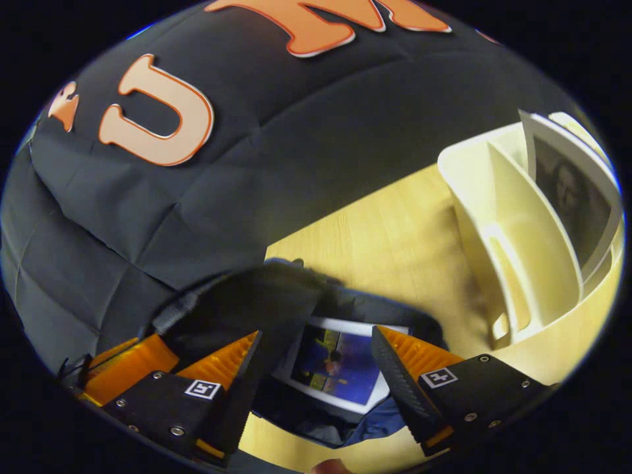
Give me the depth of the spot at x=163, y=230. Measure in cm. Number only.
52
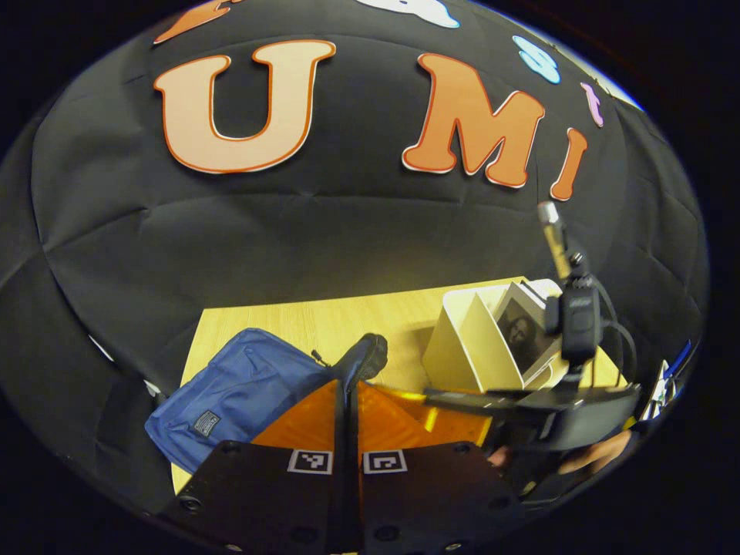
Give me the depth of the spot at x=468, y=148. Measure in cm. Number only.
41
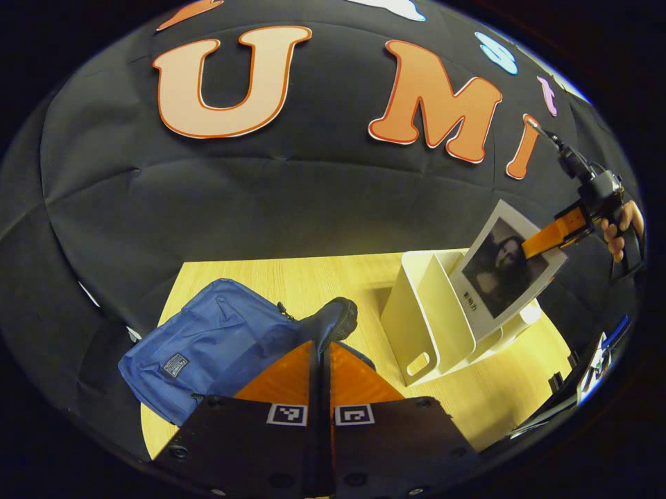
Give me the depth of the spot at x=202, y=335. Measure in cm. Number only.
29
